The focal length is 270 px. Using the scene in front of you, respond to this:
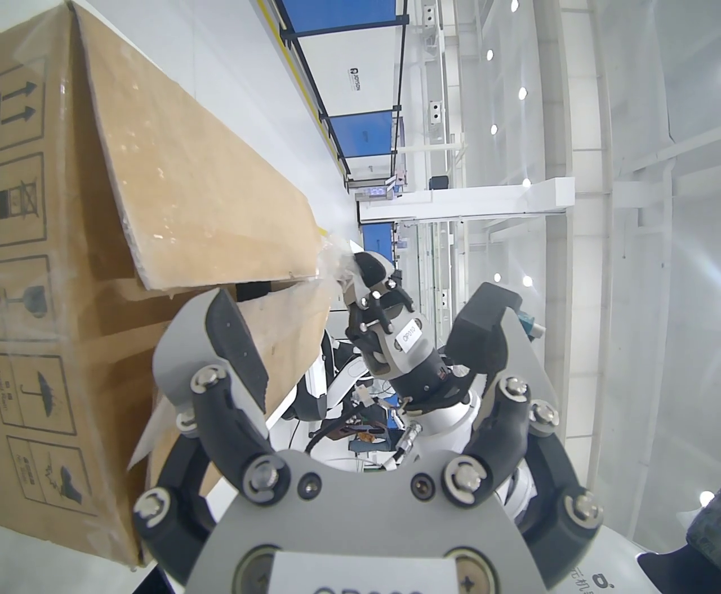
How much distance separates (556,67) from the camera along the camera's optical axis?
620.0cm

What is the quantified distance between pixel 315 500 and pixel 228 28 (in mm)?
2359

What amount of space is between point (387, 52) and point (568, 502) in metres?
3.53

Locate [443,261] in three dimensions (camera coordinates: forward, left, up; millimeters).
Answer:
(8618, -2414, 1144)

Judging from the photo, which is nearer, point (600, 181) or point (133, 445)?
point (133, 445)

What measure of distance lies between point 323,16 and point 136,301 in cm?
316.2

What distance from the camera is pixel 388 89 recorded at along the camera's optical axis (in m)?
3.11

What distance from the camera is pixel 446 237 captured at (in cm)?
846.9

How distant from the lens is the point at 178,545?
6.0cm

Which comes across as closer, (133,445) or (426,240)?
(133,445)

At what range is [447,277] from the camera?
8623mm

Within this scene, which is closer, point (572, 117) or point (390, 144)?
point (390, 144)

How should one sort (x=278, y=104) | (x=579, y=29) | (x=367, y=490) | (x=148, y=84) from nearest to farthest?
(x=367, y=490) → (x=148, y=84) → (x=278, y=104) → (x=579, y=29)

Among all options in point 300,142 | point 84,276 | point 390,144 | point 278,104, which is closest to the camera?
point 84,276

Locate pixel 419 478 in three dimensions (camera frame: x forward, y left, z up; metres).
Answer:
(0.063, -0.012, -0.043)

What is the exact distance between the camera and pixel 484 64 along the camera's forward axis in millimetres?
7032

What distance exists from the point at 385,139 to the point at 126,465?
4945mm

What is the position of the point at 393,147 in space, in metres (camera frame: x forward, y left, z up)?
(4.550, -0.440, 2.565)

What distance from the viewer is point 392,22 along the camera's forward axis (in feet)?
7.33

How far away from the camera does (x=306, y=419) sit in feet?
6.55

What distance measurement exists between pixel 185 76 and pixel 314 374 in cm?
181.1

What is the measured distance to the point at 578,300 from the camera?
5.85 metres

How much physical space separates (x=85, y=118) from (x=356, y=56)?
346.0 centimetres
